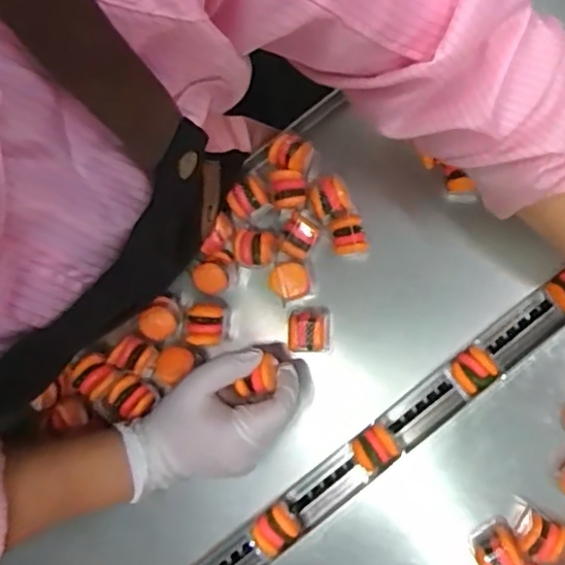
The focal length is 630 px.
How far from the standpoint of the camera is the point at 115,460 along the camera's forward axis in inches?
19.61

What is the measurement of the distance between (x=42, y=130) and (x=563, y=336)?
16.06 inches

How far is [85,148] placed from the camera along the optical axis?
0.297 meters

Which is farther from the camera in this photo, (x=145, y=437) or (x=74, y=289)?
(x=145, y=437)

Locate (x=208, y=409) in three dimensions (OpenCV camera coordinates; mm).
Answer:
(-50, 89, 483)

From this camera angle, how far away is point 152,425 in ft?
1.620

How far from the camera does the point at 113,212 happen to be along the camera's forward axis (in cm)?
31.4

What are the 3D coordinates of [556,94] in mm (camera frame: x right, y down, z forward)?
(160, -110, 338)

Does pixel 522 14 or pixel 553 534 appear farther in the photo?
pixel 553 534

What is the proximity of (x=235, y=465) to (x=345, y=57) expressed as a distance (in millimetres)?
308

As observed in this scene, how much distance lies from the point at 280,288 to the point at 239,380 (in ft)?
0.250

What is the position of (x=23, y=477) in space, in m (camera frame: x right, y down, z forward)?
(-0.166, 0.124, 0.463)

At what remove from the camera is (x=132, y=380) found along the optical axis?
544mm

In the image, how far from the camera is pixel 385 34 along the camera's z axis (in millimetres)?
298

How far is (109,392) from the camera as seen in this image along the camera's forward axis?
53.9 centimetres

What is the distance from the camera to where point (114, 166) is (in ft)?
1.024

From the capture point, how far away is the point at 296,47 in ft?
1.080

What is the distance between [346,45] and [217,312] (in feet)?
0.906

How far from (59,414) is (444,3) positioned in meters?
0.431

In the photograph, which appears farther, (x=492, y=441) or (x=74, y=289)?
(x=492, y=441)

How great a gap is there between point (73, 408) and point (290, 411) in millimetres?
190
